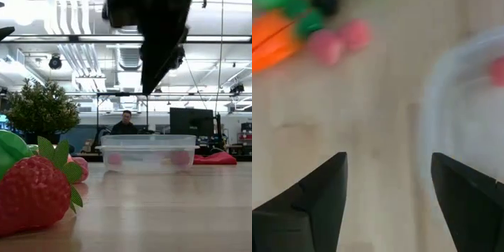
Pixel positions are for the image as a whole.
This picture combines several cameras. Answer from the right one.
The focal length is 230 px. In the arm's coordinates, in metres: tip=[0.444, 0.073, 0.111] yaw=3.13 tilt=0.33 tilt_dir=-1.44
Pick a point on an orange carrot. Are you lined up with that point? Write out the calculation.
Orange carrot: pixel (260, 44)
Going straight down, the gripper lands at: (390, 137)
Gap right in the picture ≈ -0.105 m
Gap up in the picture ≈ 0.079 m
Picture right, in the arm's axes = (cos(yaw), sin(yaw)) = (cos(3.13), sin(3.13)) = (-1.000, 0.012)
Picture up, in the arm's axes = (-sin(yaw), cos(yaw)) = (-0.012, -1.000)
Move = gap right · picture right + gap up · picture up = -0.105 · (-1.000, 0.012) + 0.079 · (-0.012, -1.000) = (0.104, -0.080) m
Goal = tip + move = (0.444, 0.073) + (0.104, -0.080) = (0.548, -0.007) m
Length of the move = √(0.104² + (-0.080)²) = 0.131 m
Lined up (within 0.02 m)? 0.131 ≥ 0.02, so no
